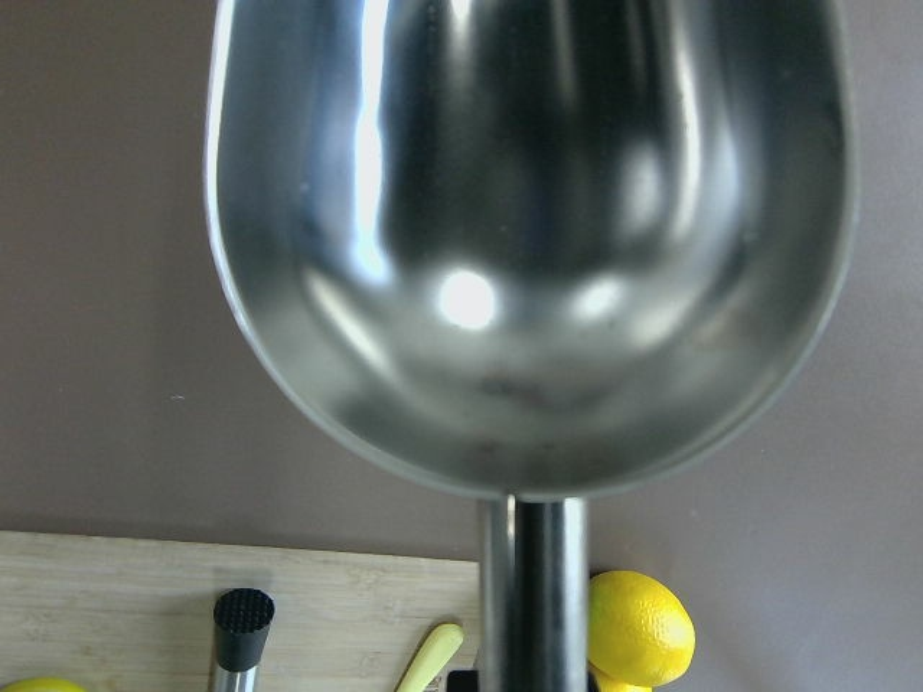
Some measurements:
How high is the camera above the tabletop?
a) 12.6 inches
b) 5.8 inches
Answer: a)
